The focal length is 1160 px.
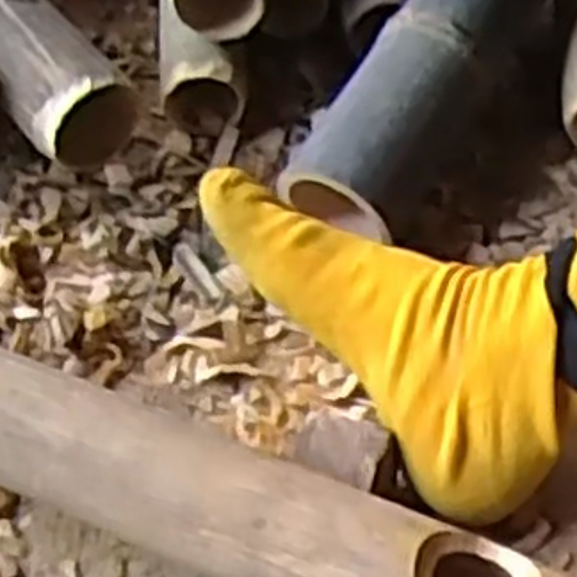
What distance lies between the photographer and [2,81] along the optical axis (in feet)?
2.020

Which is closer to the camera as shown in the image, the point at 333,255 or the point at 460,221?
the point at 333,255

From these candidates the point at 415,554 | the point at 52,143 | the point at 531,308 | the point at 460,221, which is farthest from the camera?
the point at 460,221

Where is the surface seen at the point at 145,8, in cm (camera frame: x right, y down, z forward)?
(-10.1, -19.8, 81.0)

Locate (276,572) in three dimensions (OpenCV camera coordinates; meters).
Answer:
(-0.004, 0.111, 0.470)

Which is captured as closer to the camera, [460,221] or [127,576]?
[127,576]

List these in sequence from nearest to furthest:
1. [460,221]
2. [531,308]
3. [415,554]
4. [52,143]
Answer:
[415,554]
[531,308]
[52,143]
[460,221]

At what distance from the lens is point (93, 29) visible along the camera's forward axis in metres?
0.802

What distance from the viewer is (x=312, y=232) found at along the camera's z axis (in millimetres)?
563

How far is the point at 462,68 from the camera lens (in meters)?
0.641

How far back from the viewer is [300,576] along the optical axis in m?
0.467

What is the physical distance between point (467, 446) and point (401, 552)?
80mm

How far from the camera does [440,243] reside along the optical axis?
65.4 centimetres

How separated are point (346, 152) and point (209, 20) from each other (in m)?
0.141

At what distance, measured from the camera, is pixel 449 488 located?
0.529 m

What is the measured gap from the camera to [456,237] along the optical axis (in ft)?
2.130

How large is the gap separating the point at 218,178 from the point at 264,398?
4.48 inches

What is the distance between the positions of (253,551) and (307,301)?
13.2 cm

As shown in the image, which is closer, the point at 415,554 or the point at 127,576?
the point at 415,554

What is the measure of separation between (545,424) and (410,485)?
71 mm

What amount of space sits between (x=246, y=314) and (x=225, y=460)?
0.499ft

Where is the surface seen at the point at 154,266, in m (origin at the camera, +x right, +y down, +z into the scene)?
(-0.073, -0.013, 0.638)

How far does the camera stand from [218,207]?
0.562 m
